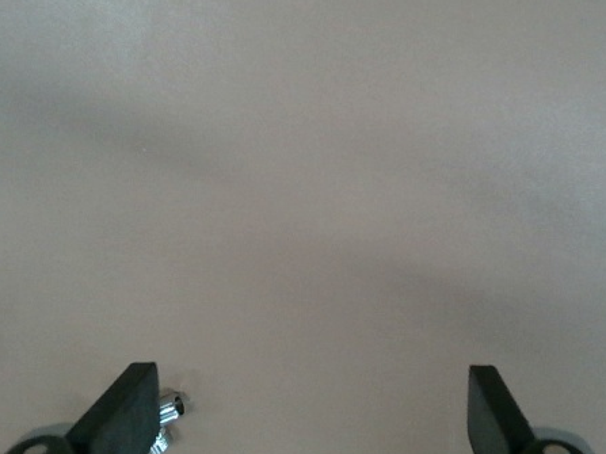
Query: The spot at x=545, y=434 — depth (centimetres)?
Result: 42.6 cm
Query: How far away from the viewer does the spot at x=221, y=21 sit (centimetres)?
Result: 34.5 cm
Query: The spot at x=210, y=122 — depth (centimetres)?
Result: 36.4 cm
